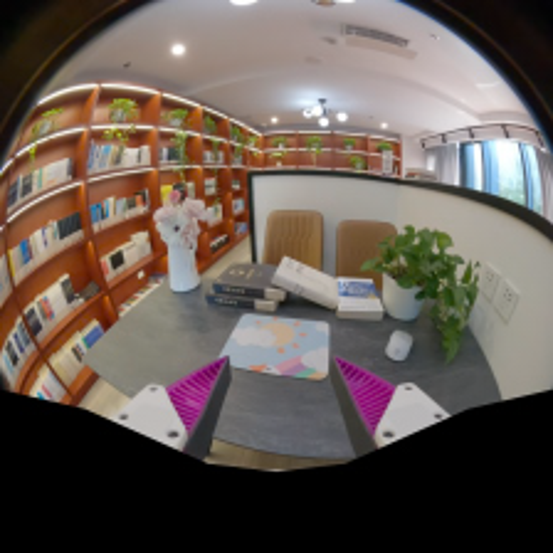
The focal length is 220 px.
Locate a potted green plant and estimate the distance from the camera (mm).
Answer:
(420,267), 418 mm

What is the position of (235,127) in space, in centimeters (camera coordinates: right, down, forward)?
(-71.8, -259.0, 305.8)

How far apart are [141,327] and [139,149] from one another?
189.1 centimetres

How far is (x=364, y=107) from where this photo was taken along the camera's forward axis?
88.20 inches

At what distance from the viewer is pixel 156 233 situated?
189.8 cm

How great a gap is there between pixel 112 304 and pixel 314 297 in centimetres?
154.5

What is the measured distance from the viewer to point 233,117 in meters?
2.964

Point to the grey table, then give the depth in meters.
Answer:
(174, 327), 0.573 meters

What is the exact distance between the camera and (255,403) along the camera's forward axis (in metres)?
0.361

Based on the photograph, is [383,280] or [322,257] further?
[322,257]

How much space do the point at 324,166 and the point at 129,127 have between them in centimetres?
400.1

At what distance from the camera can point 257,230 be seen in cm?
170.9

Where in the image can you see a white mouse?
[401,346]

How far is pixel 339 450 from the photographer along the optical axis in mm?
256

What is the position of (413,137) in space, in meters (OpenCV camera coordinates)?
(2.946, -2.995, 3.166)

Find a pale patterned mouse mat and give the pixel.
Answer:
[277, 344]

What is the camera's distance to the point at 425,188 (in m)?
0.865

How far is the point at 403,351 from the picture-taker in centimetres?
42.3

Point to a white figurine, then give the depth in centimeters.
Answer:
[181,240], 64.8 centimeters

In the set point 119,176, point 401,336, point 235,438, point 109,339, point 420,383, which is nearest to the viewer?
point 235,438

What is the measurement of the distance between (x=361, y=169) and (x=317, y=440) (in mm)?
4830

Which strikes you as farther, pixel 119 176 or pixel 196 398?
pixel 119 176

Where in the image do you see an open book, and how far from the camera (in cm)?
[312, 282], 66.0 cm
